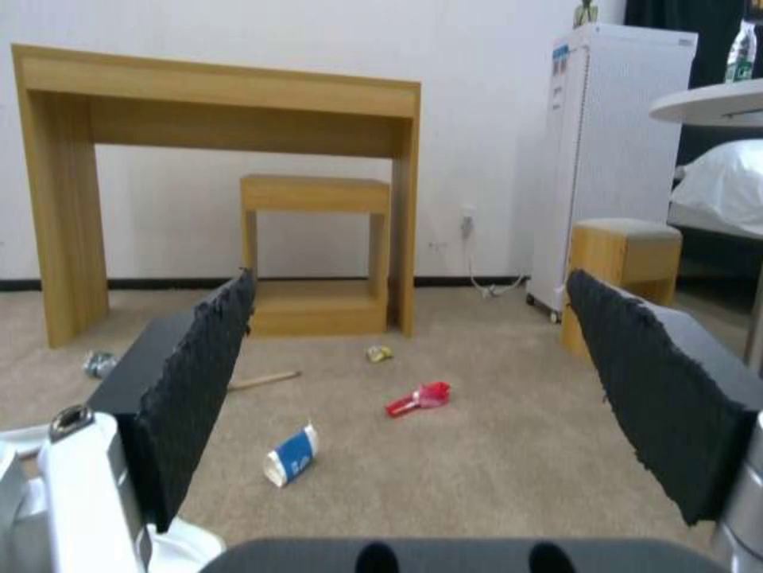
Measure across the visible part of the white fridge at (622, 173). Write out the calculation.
Physical span ≈ 58.3 cm
Edges: (543, 164), (668, 179)
Span in pixels = √((668 - 543)² + (179 - 164)²) = 126 px
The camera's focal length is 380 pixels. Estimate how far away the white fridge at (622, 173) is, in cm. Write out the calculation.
Distance = focal length × physical span / span in pixels = 380 × 58.3 / 126 = 175.8 cm
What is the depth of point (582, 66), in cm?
168.4
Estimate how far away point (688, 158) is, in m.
2.464
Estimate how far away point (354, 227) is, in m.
2.174
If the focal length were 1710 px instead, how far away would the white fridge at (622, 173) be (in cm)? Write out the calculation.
Distance = focal length × physical span / span in pixels = 1710 × 58.3 / 126 = 791.2 cm
